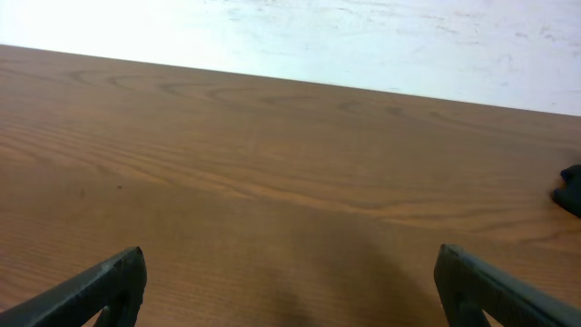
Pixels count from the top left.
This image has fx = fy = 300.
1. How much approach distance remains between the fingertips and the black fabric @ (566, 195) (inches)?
9.4 in
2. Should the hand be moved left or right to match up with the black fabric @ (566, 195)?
right
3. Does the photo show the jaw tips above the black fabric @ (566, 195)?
no
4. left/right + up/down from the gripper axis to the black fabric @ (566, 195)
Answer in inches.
right: 13.3 in and down: 4.5 in
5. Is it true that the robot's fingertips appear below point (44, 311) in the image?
no
